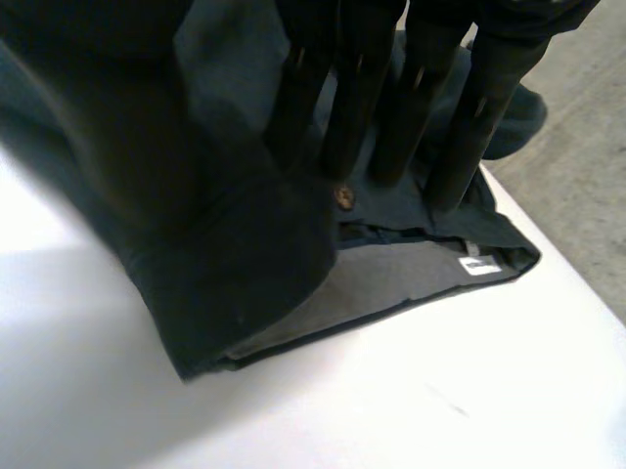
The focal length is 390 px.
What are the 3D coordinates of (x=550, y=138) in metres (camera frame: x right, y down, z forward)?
(0.375, -0.145, 0.594)

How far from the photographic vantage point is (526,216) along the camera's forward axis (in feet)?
2.006

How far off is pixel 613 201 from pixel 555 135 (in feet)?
0.421

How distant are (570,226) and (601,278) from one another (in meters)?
0.085

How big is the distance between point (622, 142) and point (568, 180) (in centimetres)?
7.9

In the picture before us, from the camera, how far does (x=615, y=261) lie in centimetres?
54.2

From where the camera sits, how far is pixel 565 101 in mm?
579

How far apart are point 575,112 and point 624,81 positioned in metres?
0.064

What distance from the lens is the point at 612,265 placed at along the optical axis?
544mm

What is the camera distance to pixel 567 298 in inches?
17.44

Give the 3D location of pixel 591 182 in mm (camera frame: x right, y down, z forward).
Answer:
(414, -72, 560)

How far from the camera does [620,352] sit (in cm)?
42.7

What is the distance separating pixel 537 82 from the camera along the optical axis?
0.606 metres

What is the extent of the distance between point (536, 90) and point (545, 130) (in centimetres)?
6.7

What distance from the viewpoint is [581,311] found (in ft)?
1.462

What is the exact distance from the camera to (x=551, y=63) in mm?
592

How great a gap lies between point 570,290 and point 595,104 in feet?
0.941

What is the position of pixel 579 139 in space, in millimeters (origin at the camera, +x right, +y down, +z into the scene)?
(402, -137, 569)
